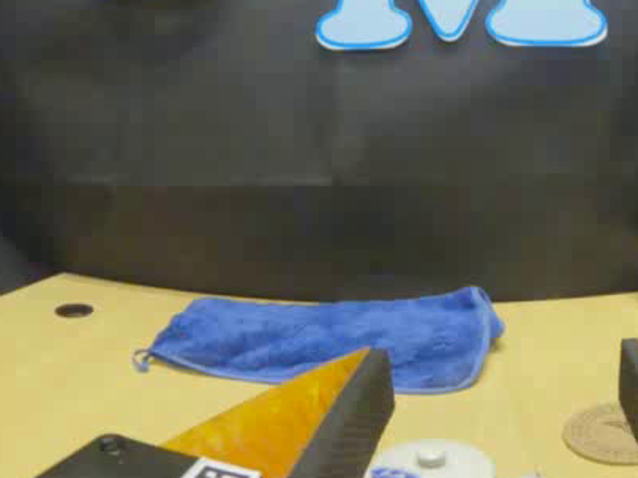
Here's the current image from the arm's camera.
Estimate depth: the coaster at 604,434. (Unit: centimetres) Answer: 34.7
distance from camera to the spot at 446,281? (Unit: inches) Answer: 28.7
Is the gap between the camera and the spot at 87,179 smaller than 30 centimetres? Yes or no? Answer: No
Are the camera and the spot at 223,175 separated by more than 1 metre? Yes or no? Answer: No
